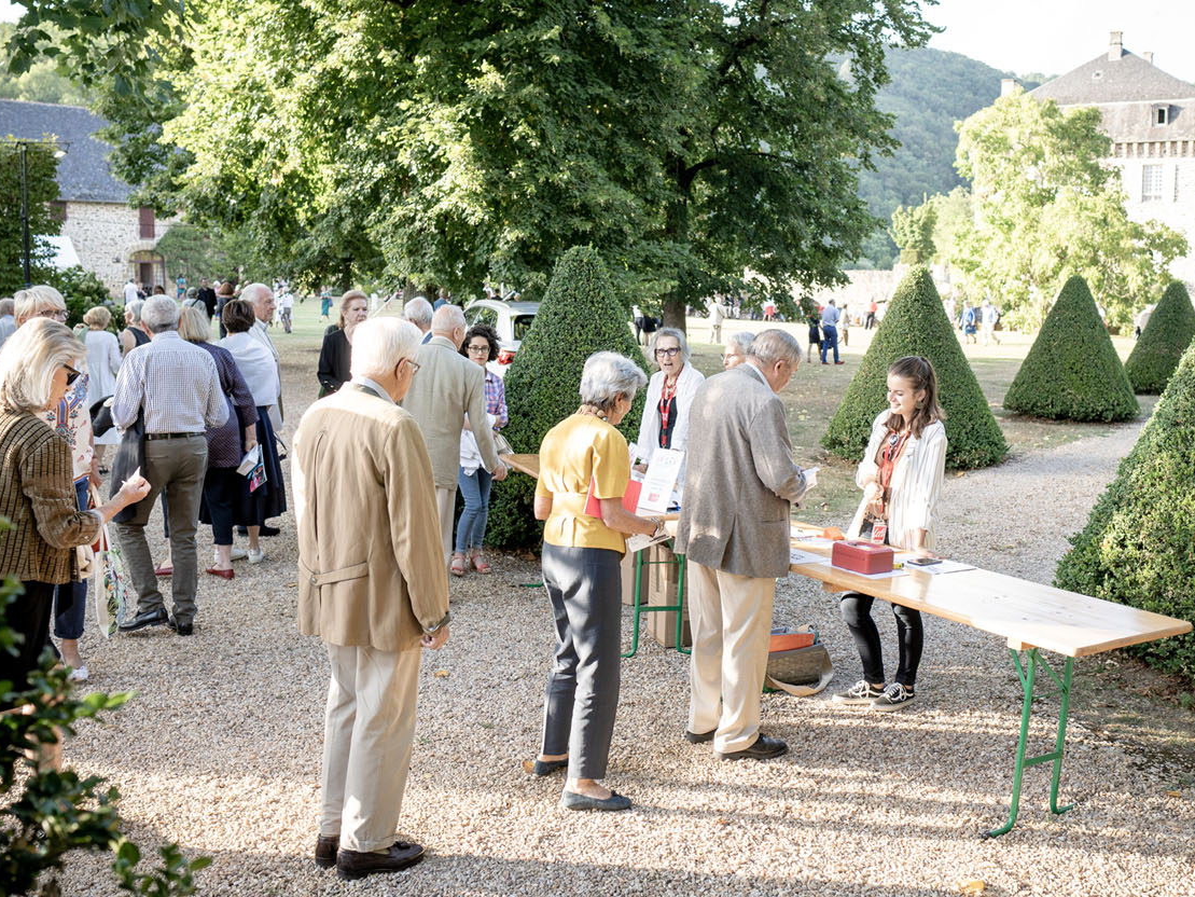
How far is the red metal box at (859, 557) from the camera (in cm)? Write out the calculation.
Endpoints: (832, 552), (893, 562)
Actual size ≈ 29.2 cm
Size in the image = sqrt((893 - 832)^2 + (562 - 552)^2) = 62 px
Focal length ≈ 1130 px
Distance = focal length * actual size / size in the image = 1130 * 29.2 / 62 = 532.2 cm
